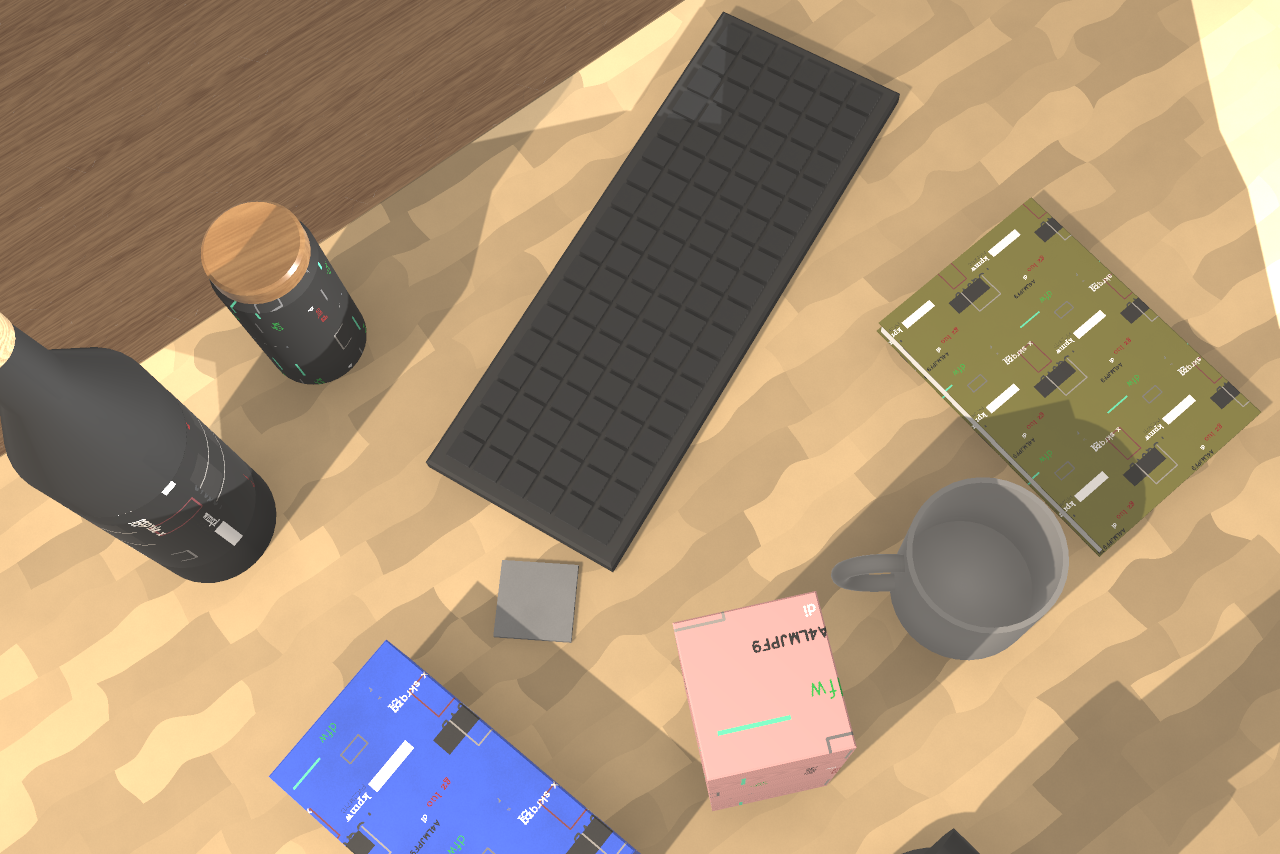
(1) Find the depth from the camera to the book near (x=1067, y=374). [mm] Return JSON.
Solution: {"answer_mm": 840}
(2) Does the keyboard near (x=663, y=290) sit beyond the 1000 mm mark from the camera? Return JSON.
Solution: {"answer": false}
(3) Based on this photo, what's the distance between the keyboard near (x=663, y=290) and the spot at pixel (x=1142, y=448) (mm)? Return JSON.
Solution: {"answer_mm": 296}
